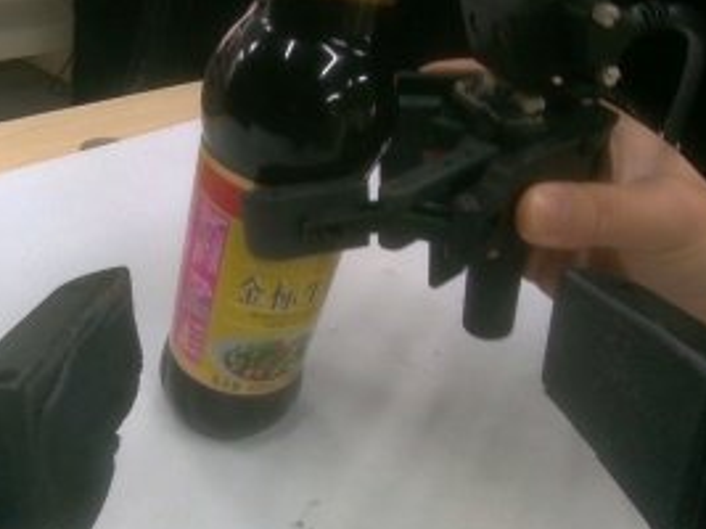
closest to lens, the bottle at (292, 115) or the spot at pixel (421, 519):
The bottle at (292, 115)
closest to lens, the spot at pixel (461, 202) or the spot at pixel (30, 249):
The spot at pixel (461, 202)
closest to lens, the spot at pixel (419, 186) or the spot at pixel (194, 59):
The spot at pixel (419, 186)
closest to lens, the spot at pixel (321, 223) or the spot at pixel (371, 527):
The spot at pixel (321, 223)
